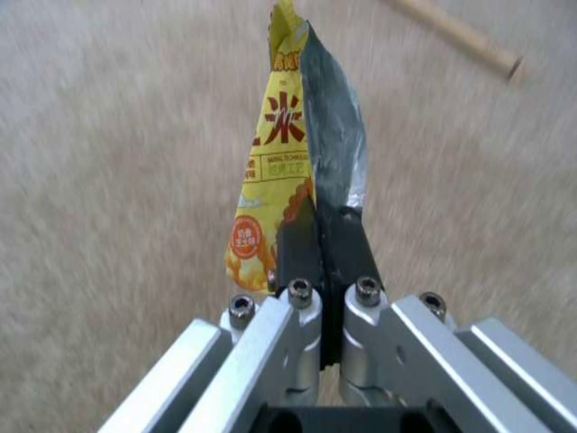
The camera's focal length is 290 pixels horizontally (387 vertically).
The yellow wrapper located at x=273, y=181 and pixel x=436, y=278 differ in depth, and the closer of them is the yellow wrapper located at x=273, y=181.
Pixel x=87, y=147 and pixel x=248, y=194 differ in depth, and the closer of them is pixel x=248, y=194.
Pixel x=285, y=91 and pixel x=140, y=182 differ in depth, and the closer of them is pixel x=285, y=91.
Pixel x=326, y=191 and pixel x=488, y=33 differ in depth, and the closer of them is pixel x=326, y=191.
